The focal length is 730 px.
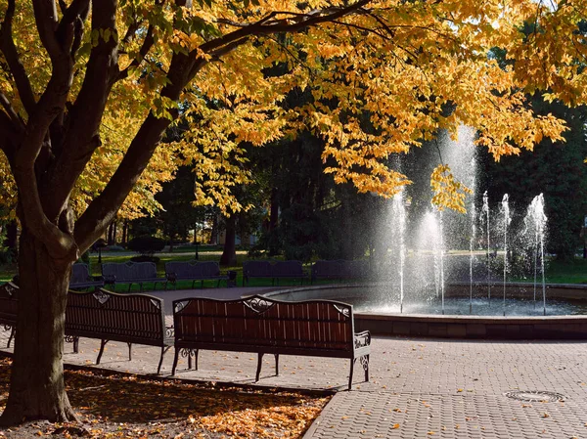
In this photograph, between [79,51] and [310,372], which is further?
[310,372]

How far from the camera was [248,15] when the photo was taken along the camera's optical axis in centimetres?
1034

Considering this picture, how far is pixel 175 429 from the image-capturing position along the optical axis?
6047 mm

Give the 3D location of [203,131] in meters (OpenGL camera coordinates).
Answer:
(-1.38, 1.35, -11.18)

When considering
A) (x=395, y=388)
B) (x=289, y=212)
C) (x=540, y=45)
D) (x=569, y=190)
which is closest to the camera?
(x=540, y=45)

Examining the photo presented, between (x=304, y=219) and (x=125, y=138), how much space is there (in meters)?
18.6

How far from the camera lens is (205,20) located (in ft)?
21.5

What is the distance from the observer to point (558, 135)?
28.4ft

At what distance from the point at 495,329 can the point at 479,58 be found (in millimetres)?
6203

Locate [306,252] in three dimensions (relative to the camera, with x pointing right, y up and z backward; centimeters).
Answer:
(54, -136, -2966)

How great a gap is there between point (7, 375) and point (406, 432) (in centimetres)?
518

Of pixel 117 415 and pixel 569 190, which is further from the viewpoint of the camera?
pixel 569 190

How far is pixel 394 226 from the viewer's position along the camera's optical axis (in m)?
30.8

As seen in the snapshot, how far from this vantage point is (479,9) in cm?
738

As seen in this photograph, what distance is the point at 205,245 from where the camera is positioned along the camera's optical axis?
237ft

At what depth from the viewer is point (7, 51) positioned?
6422 mm

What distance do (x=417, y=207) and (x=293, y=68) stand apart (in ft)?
69.8

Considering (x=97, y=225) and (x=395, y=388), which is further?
(x=395, y=388)

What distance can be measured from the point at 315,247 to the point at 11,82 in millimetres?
20902

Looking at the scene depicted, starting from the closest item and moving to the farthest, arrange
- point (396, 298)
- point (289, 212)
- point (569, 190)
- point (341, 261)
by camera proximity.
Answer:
1. point (396, 298)
2. point (341, 261)
3. point (289, 212)
4. point (569, 190)

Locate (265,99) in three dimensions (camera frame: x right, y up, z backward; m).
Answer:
(-0.34, 1.47, -8.91)

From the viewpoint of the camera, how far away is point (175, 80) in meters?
6.71

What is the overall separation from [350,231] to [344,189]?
176 cm
